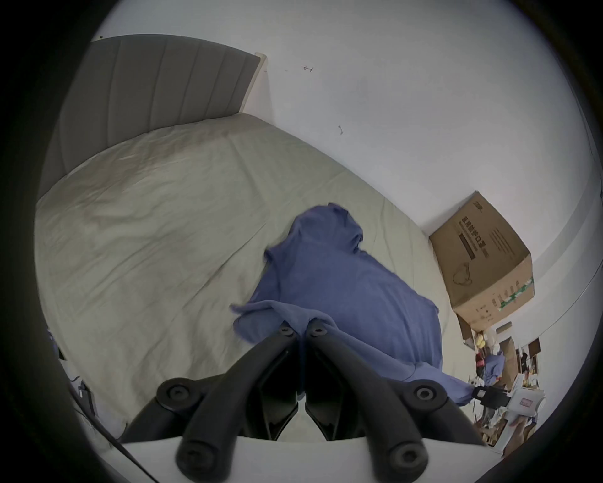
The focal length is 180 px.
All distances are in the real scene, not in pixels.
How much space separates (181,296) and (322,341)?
232mm

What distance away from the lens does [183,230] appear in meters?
0.277

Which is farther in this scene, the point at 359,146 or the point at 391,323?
the point at 359,146

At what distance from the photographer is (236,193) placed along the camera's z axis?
1.303 ft

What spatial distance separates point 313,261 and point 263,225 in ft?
0.429

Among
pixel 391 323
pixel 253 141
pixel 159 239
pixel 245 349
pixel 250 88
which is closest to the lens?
pixel 245 349

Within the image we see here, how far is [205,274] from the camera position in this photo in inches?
9.99

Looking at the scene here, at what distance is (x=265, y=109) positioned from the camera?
84.8cm

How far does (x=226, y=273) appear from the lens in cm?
27.4

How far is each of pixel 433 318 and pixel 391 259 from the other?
0.267 metres

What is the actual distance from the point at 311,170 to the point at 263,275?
522 mm

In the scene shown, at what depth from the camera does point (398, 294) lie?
1.478ft

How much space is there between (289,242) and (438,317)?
25.29 inches

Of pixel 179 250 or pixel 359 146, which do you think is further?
pixel 359 146

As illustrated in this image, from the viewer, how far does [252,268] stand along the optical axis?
304 millimetres

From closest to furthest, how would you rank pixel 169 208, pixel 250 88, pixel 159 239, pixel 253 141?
pixel 159 239
pixel 169 208
pixel 253 141
pixel 250 88

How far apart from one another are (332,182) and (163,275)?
0.655 meters

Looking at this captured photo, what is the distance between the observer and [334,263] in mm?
402

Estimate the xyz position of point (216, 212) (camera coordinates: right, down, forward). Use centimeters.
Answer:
(-17.5, -6.1, 33.6)

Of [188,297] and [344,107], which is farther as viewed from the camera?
[344,107]

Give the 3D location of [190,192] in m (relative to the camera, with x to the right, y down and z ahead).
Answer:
(-0.242, -0.107, 0.331)

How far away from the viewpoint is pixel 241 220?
0.356 meters

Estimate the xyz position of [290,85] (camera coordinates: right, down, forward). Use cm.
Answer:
(-5.9, -85.9, 72.9)
